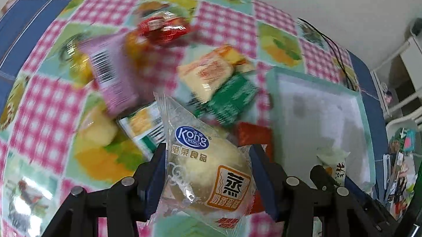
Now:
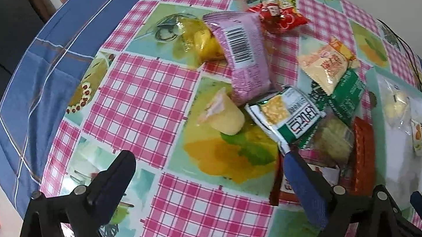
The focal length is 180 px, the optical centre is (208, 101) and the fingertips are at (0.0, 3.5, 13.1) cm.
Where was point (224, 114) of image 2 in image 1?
[94, 128]
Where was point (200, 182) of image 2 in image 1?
[89, 186]
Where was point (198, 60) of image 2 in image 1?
[85, 79]
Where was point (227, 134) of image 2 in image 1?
[101, 144]
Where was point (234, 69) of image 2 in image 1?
[102, 87]
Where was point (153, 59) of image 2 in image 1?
[56, 79]
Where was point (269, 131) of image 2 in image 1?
[135, 141]
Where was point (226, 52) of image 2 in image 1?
[94, 73]
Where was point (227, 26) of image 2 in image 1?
[95, 51]
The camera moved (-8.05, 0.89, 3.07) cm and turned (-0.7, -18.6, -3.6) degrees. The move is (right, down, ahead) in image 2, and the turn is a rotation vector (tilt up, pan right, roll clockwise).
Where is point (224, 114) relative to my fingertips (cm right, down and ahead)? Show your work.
In image 1: (94, 128)
Lens distortion: too large to triangulate
Depth by eye ≈ 16.3 cm
Right of the camera = (x - centre x) × depth / focal length = (224 - 208) × 16.3 / 180 = 1.4 cm
Down from the camera = (y - centre y) × depth / focal length = (114 - 101) × 16.3 / 180 = 1.2 cm
Offset = (right, down, depth) - fingertips = (1.4, 1.2, 16.3) - (0.0, 3.5, 13.1) = (1.4, -2.3, 3.2) cm
Would the fingertips close on that exact spot? no
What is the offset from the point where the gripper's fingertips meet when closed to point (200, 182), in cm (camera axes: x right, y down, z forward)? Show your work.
In image 1: (89, 186)
Lens distortion: too large to triangulate
Depth by eye ≈ 17.1 cm
Right of the camera ≈ -0.8 cm
Down from the camera ≈ 8.3 cm
Offset = (right, down, depth) - fingertips = (-0.8, 8.3, 17.1) - (0.0, 3.5, 13.1) = (-0.8, 4.8, 4.0) cm
Would the fingertips close on that exact spot? no
